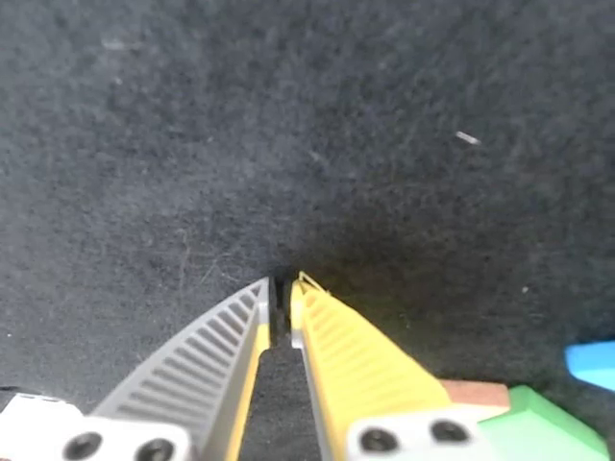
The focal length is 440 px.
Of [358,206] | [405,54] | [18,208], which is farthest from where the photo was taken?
[18,208]

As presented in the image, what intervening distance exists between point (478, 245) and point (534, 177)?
1.8 centimetres

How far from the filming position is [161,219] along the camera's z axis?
0.099 m

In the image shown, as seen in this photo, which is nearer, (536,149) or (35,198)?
(536,149)

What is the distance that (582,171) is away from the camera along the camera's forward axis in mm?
72

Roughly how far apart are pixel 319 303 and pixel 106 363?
0.320 ft

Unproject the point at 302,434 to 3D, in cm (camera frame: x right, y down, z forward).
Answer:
(0.2, 7.9, 16.5)

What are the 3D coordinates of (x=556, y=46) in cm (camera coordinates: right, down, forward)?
(3.6, -2.5, 6.0)

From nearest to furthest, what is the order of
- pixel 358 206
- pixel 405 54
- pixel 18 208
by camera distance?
pixel 405 54 → pixel 358 206 → pixel 18 208

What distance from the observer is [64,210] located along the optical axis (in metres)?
0.103

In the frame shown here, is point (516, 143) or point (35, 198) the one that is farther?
point (35, 198)

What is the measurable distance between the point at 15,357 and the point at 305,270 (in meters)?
0.136

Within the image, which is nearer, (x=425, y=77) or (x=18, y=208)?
(x=425, y=77)

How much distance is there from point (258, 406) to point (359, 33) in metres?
0.131

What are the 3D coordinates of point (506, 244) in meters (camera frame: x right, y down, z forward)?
(0.041, 0.004, 0.085)

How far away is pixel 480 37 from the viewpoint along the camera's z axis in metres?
0.061

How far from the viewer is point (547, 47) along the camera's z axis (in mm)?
61

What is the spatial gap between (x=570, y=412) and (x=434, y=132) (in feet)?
0.320

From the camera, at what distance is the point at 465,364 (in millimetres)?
114

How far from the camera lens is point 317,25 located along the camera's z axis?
6.4 cm

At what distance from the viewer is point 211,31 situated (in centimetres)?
6.8

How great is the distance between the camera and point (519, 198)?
0.078 m
